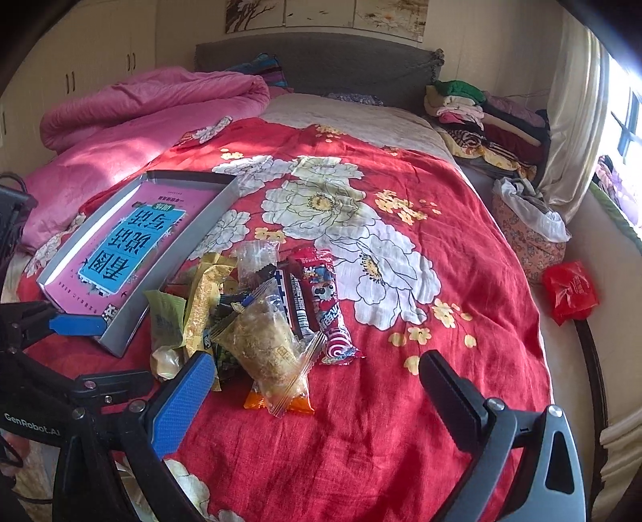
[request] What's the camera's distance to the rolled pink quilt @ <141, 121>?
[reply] around 0.492 m
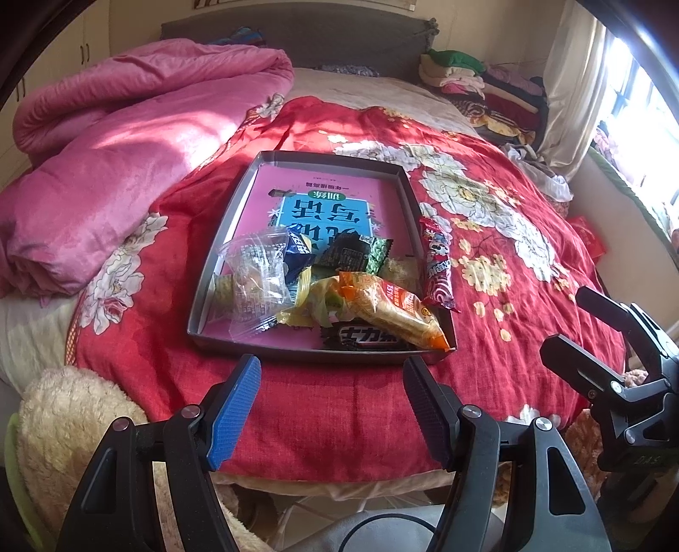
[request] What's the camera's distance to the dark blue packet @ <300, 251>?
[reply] around 0.217 m
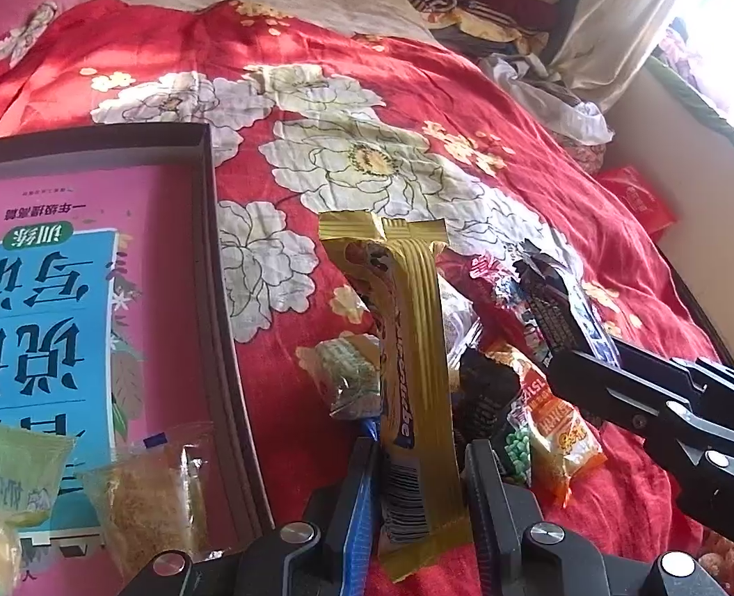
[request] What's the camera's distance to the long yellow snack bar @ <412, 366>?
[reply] around 0.104 m
